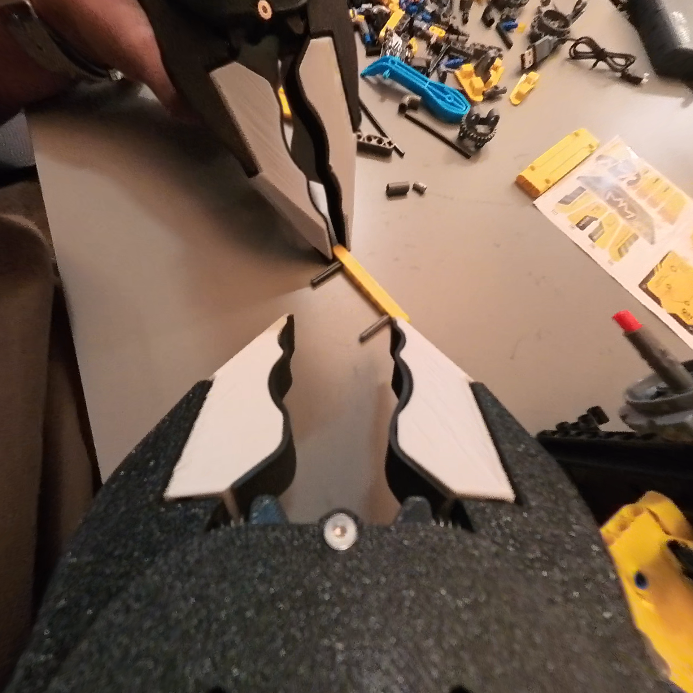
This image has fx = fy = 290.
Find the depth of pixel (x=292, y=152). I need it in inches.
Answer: 7.9 in
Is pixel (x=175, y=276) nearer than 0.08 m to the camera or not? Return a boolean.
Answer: False
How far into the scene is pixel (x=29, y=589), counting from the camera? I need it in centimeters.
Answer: 11.1 cm
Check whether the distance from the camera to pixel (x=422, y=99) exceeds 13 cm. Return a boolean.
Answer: True
